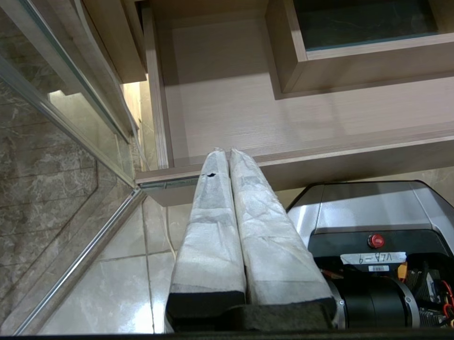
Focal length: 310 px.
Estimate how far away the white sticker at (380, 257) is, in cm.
57.7
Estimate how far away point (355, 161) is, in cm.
43.9
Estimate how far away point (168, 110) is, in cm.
61.4
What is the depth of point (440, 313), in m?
0.582
